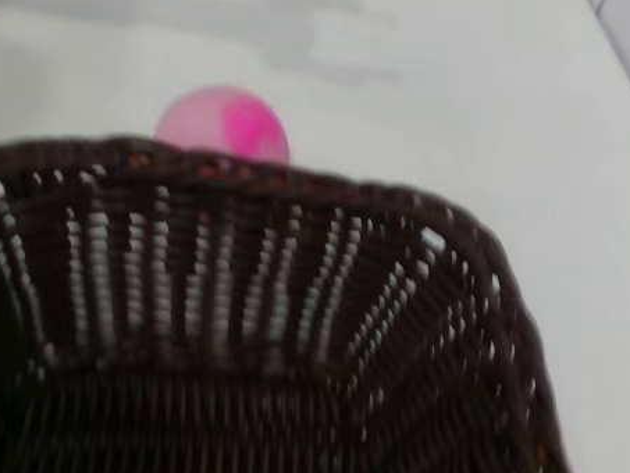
Operator: The point at (124, 265) — depth? [metres] A rough figure will do.
Robot: It's roughly 0.32m from the lens.
Operator: How far from the camera would you say the point at (579, 139) is? [metres] A rough figure will do.
Robot: That's 0.53m.
Operator: depth from camera for the point at (127, 18)
[metres] A rough figure will do.
Robot: Depth: 0.52m.
Operator: Is it the point at (566, 135) or the point at (277, 351) that's closer to the camera?
Robot: The point at (277, 351) is the nearer one.
Operator: Please report the distance between the lens and the point at (225, 263). [metres] A rough figure will do.
Robot: It's 0.33m away.
